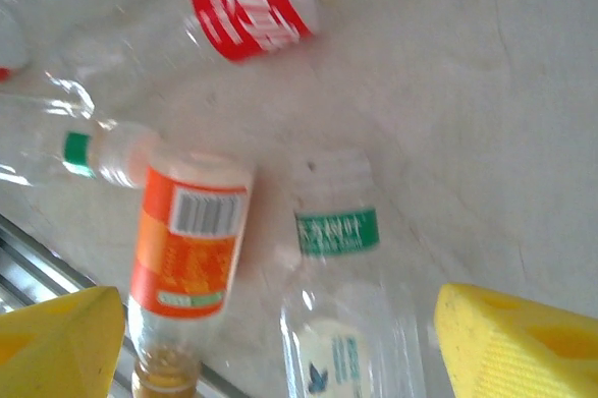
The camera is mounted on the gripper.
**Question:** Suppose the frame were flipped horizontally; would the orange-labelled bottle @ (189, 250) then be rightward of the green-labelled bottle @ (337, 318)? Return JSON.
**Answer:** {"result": "yes"}

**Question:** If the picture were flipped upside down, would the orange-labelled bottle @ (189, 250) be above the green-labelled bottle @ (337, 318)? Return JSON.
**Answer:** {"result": "no"}

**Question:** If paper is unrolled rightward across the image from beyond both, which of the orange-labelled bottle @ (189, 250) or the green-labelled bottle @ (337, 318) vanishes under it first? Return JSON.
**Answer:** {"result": "the orange-labelled bottle"}

